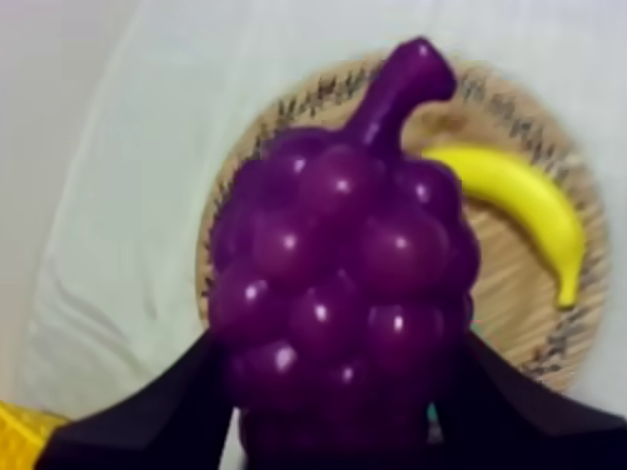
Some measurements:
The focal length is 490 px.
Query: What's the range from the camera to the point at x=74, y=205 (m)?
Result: Depth: 0.518 m.
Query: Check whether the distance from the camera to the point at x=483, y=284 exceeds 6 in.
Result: Yes
